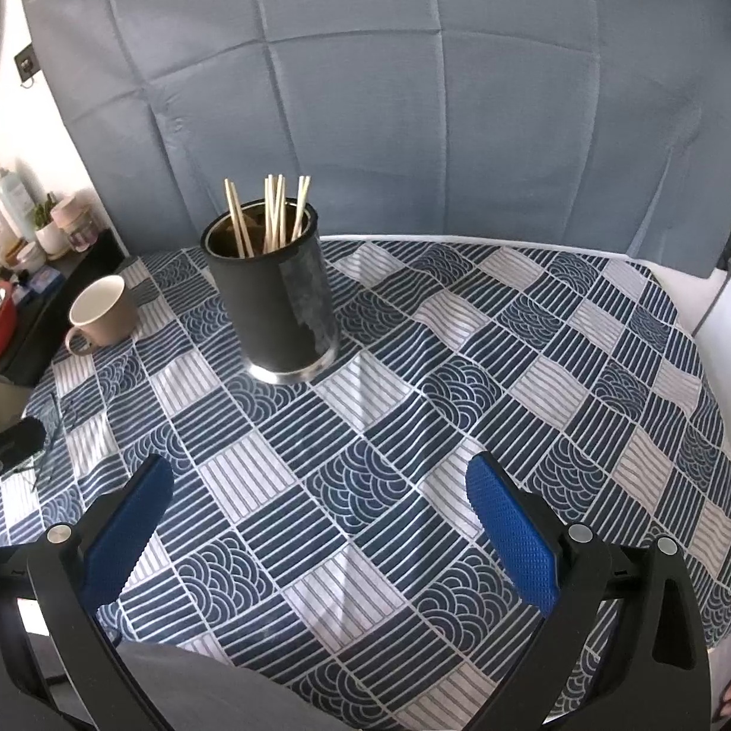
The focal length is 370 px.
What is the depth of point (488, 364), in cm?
36.8
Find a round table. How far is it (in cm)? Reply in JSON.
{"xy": [524, 340], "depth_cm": 38.2}
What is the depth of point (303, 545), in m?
0.285
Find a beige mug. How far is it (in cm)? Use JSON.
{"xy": [102, 316], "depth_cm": 42.9}
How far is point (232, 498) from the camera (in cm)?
32.2
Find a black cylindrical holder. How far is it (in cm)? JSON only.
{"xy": [277, 310], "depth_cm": 32.3}
